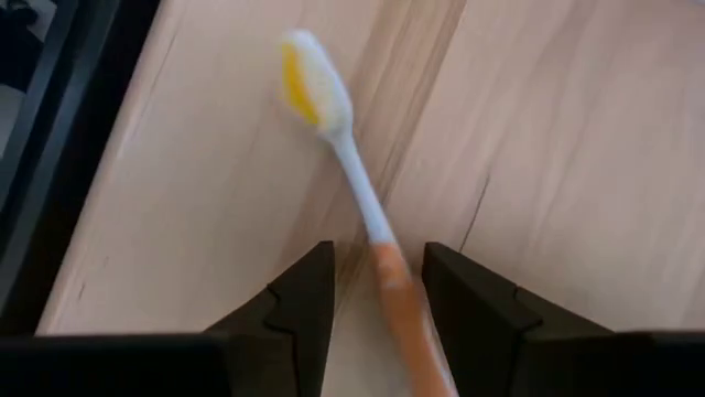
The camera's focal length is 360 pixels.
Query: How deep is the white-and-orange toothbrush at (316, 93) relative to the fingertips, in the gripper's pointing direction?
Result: That'd be 0.006 meters.
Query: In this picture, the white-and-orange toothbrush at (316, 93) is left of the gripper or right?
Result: For the white-and-orange toothbrush at (316, 93), it's left.
